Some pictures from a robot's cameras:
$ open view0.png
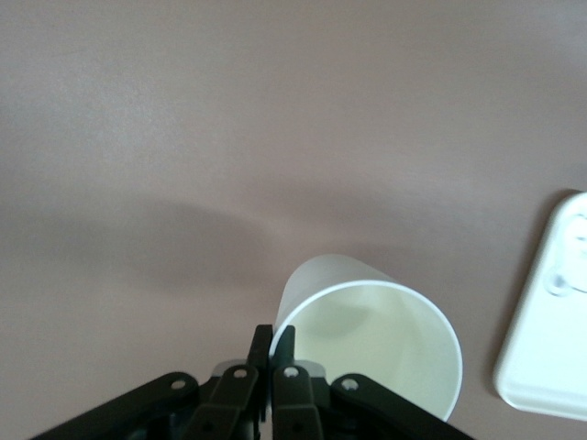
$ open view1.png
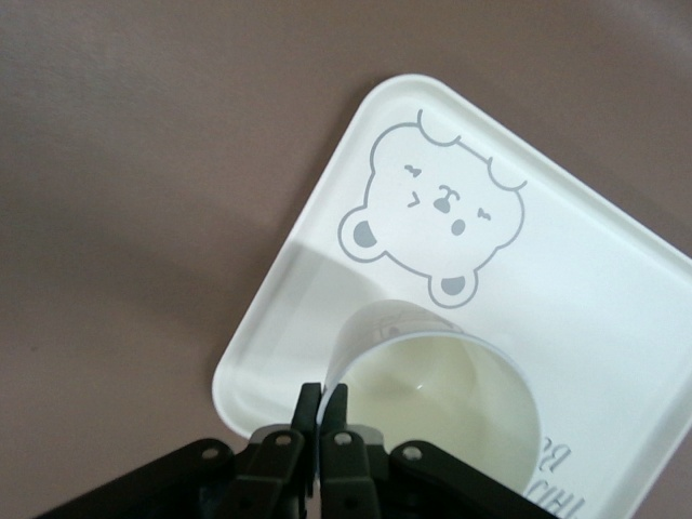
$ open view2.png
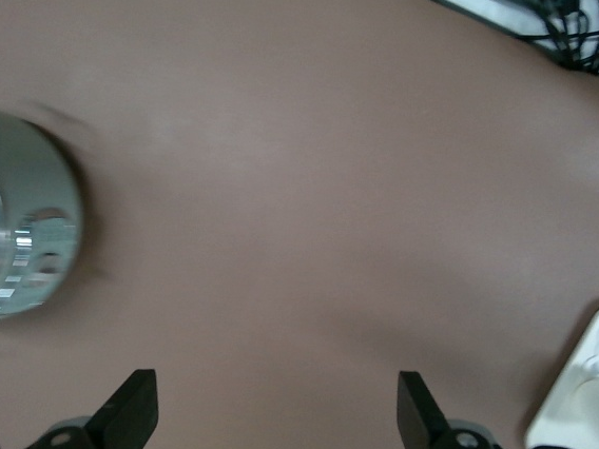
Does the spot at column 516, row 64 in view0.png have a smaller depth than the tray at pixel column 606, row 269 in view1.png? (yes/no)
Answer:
No.
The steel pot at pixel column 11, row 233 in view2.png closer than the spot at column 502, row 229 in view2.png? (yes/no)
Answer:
Yes.
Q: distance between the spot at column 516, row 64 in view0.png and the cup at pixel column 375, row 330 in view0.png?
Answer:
About 26.8 cm.
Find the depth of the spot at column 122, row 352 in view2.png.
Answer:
About 51.2 cm.
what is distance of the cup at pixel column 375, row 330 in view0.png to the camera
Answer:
About 19.5 cm.
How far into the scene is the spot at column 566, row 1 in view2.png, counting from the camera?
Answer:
About 44.9 cm.
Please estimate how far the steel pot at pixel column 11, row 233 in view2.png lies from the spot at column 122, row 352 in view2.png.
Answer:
About 20.9 cm.
